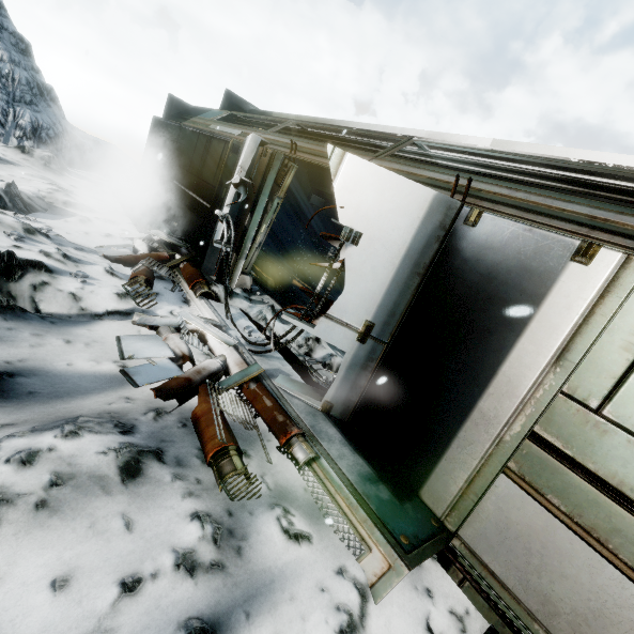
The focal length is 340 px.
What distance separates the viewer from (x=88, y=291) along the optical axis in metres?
4.88

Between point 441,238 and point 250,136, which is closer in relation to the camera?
point 441,238

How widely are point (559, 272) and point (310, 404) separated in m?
2.81

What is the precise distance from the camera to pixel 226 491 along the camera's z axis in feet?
8.42

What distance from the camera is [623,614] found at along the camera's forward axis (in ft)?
6.96

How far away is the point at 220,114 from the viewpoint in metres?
10.2

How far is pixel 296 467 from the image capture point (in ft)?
11.0

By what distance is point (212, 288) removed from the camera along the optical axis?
5.93m

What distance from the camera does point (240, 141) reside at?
7.31 m

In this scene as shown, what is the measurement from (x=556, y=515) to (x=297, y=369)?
10.5ft

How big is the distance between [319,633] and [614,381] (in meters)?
2.53

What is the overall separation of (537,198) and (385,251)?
1524 millimetres

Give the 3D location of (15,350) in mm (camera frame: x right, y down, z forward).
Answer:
(-3045, 334, 3466)

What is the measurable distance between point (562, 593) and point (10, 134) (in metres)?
17.5

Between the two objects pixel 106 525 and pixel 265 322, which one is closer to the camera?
pixel 106 525

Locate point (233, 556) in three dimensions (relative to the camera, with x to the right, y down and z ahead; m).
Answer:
(-0.55, 1.57, 2.24)

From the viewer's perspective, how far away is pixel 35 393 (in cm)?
303

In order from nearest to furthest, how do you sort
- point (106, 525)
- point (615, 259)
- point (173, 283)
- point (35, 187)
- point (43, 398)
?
1. point (106, 525)
2. point (615, 259)
3. point (43, 398)
4. point (173, 283)
5. point (35, 187)

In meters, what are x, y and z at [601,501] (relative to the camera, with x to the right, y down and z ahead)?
(1.90, 1.24, 2.27)

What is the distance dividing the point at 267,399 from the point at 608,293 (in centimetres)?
317

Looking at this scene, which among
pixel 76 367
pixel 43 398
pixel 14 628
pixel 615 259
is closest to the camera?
pixel 14 628

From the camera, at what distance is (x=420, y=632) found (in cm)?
244

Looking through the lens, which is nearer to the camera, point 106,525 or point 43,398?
point 106,525
